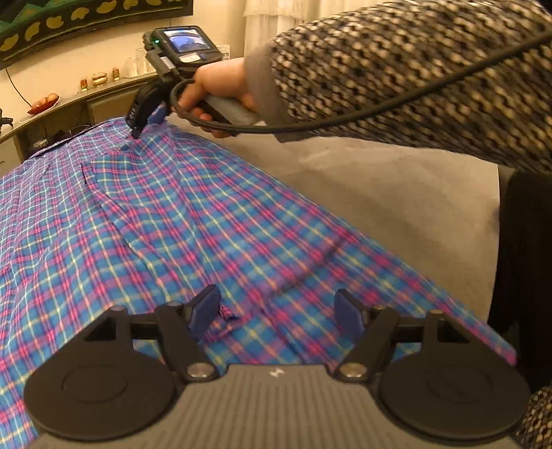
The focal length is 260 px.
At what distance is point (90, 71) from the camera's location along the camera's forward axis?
1.05 metres

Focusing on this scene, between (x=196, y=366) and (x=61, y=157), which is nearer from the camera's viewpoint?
(x=196, y=366)

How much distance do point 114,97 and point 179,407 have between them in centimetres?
156.1

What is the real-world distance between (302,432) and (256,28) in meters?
2.07

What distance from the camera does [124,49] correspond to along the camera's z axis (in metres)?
1.12

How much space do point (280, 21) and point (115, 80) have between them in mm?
1197

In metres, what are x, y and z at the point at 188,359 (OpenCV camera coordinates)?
(-0.024, 0.033, 0.062)

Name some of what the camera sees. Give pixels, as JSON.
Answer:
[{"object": "black cable", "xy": [380, 111]}]

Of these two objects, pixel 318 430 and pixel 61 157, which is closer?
pixel 318 430

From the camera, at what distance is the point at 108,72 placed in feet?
3.79

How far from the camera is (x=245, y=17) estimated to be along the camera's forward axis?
1.40 metres

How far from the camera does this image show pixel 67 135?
3.454ft

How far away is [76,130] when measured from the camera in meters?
1.10

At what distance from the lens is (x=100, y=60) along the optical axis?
3.454ft

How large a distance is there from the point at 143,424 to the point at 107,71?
1895 millimetres

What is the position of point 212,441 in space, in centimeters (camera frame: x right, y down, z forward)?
(-1.3, 4.3, 4.0)

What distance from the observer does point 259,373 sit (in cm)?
5.8

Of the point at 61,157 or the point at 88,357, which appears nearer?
the point at 88,357
